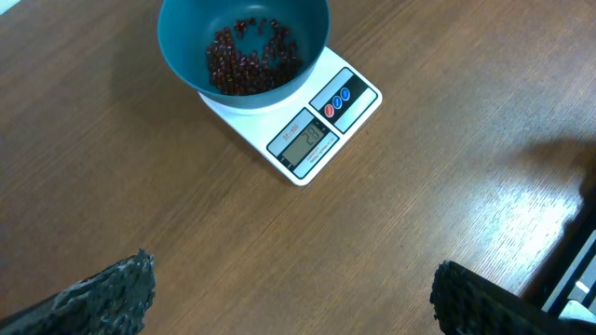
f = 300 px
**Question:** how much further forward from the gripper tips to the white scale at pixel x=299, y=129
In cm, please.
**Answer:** 26.3 centimetres

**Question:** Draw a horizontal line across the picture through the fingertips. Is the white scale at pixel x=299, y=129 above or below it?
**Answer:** above

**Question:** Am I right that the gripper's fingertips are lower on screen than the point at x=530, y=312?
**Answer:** no

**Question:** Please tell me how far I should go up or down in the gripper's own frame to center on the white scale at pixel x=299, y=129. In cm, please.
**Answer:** 4.2 centimetres down

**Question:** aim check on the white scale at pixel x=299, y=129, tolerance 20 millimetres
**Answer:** no

